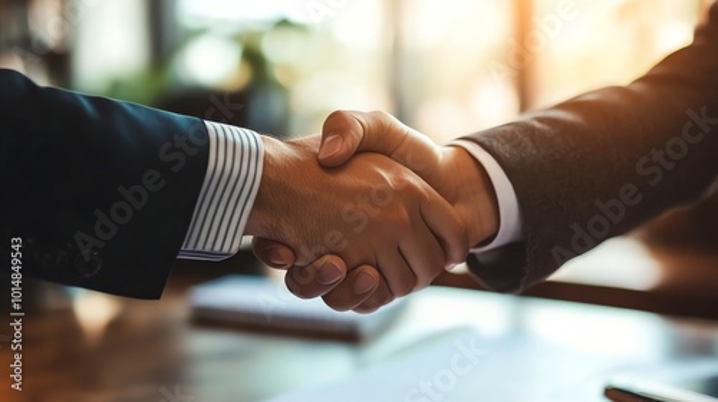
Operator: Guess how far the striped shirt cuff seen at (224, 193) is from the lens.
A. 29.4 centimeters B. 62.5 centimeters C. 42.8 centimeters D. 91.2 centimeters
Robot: D
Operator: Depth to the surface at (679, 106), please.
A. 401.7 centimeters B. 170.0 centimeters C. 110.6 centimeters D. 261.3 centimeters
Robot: C
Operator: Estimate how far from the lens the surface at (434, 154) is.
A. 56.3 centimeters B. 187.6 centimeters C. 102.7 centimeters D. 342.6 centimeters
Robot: C
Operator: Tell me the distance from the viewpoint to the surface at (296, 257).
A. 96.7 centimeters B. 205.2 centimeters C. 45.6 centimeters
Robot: A
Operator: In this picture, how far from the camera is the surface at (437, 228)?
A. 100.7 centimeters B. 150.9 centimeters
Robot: A
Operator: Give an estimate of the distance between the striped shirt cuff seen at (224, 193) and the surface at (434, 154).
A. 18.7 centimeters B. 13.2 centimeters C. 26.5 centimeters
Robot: A
